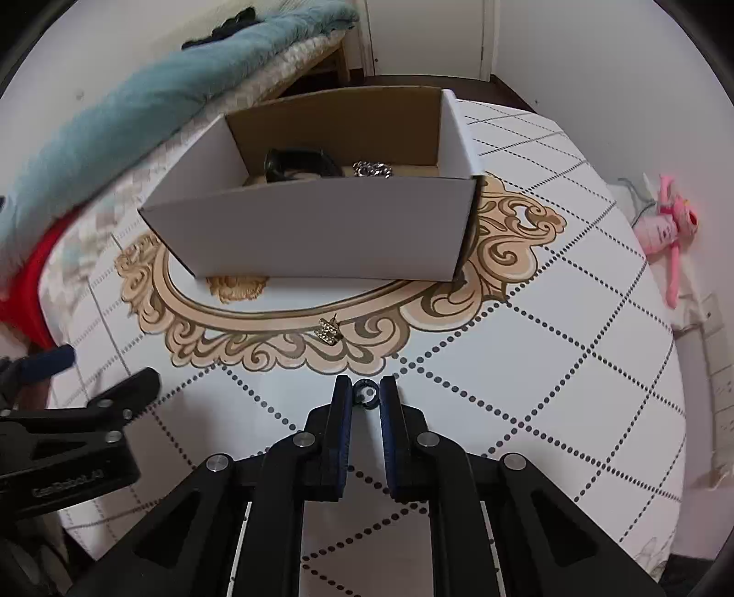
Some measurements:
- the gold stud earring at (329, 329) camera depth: 14.6 cm
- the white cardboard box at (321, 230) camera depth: 12.5 cm
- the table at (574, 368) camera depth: 12.0 cm
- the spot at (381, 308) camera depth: 14.8 cm
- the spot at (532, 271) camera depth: 15.0 cm
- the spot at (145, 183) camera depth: 28.5 cm
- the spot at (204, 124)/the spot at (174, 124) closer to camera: the spot at (174, 124)
